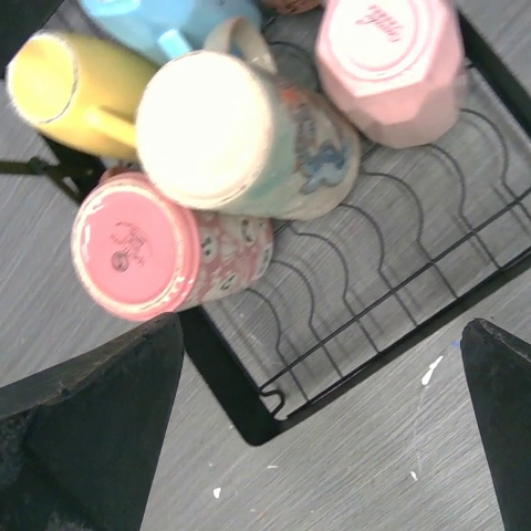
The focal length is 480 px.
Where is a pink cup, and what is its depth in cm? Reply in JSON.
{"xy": [165, 257], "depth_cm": 26.5}
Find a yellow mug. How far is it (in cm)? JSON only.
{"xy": [76, 76], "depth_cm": 28.6}
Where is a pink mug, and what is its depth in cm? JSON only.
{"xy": [389, 43], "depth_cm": 22.7}
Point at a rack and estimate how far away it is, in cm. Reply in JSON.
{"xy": [465, 205], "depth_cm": 34.5}
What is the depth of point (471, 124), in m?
0.345
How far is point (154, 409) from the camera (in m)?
0.124
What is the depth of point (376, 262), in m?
0.366
